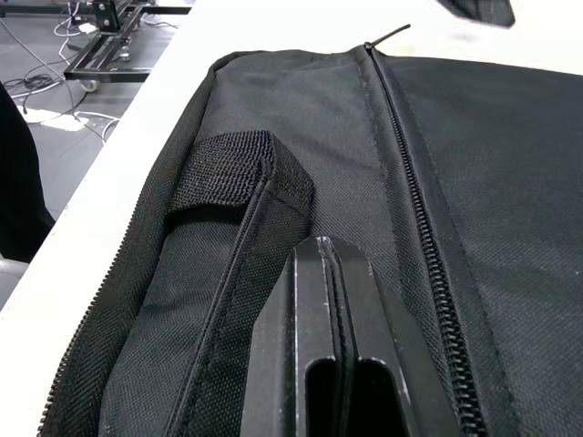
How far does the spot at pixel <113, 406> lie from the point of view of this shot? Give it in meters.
Close to 0.075 meters.
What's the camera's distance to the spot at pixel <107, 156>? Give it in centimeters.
I'd say 20.1 centimeters.
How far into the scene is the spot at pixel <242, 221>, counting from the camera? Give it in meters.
Close to 0.096 meters.
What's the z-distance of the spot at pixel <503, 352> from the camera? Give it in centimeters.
Estimated at 7.7 centimeters.
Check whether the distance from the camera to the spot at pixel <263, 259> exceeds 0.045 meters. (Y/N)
Y.
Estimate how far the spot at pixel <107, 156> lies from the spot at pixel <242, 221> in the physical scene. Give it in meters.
Around 0.143 meters.
